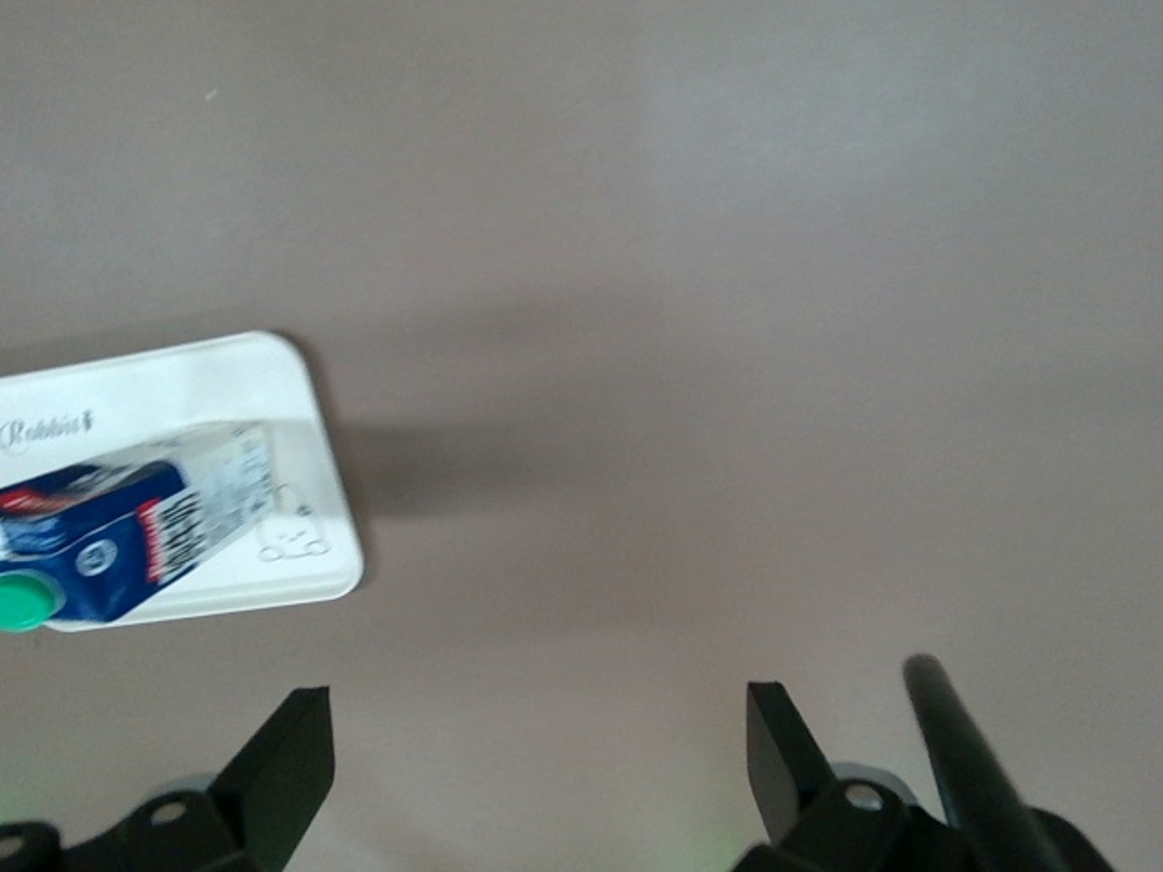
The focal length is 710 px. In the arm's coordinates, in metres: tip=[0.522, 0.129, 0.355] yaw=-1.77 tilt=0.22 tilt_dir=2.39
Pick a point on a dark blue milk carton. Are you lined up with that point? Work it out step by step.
Dark blue milk carton: at (102, 531)
Spot straight below the gripper: (622, 375)
Error right in the image ≈ -0.262 m
Error up in the image ≈ -0.046 m
Image right, in the arm's axes = (cos(yaw), sin(yaw)) = (cos(-1.77), sin(-1.77)) = (-0.198, -0.980)
Image up, in the arm's axes = (-sin(yaw), cos(yaw)) = (0.980, -0.198)
Move = error right × image right + error up × image up = -0.262 × (-0.198, -0.980) + (-0.046) × (0.980, -0.198) = (0.007, 0.266) m
Target = tip + move = (0.522, 0.129) + (0.007, 0.266) = (0.529, 0.395) m
Distance to move = √(0.007² + 0.266²) = 0.266 m
Lined up (within 0.02 m)? 0.266 ≥ 0.02, so no
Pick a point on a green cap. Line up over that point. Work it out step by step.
Green cap: at (29, 600)
Spot straight below the gripper: (622, 375)
Error right in the image ≈ -0.285 m
Error up in the image ≈ -0.071 m
Image right, in the arm's axes = (cos(yaw), sin(yaw)) = (cos(-1.77), sin(-1.77)) = (-0.198, -0.980)
Image up, in the arm's axes = (-sin(yaw), cos(yaw)) = (0.980, -0.198)
Move = error right × image right + error up × image up = -0.285 × (-0.198, -0.980) + (-0.071) × (0.980, -0.198) = (-0.013, 0.293) m
Target = tip + move = (0.522, 0.129) + (-0.013, 0.293) = (0.509, 0.422) m
Distance to move = √((-0.013)² + 0.293²) = 0.293 m
Lined up before the move (within 0.02 m)? 0.293 ≥ 0.02, so no
